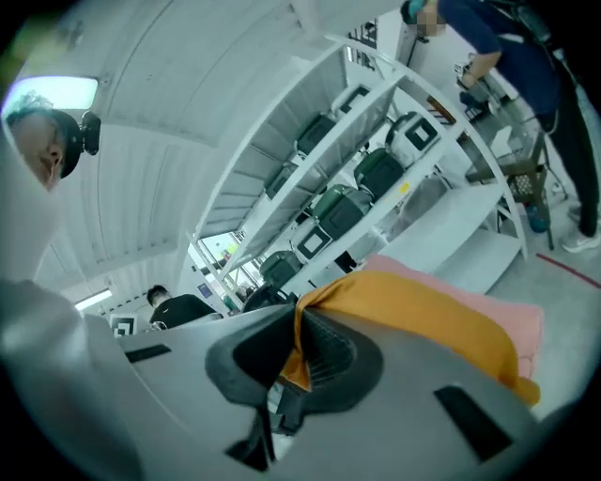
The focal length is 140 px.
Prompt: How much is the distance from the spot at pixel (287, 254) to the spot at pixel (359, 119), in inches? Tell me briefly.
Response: distance from the spot at pixel (287, 254) to the spot at pixel (359, 119) is roughly 39.8 in

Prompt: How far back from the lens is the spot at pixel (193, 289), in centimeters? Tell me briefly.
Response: The spot at pixel (193, 289) is at a depth of 332.0 cm.

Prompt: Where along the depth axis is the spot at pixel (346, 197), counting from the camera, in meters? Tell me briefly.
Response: The spot at pixel (346, 197) appears at a camera distance of 0.718 m.

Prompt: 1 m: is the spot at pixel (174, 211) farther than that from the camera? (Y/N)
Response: Y.

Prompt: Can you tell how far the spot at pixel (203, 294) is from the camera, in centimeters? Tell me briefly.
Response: Along the camera's viewing axis, the spot at pixel (203, 294) is 343.3 cm out.

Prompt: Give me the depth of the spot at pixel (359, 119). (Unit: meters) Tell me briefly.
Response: From the lens, the spot at pixel (359, 119) is about 0.626 m away.

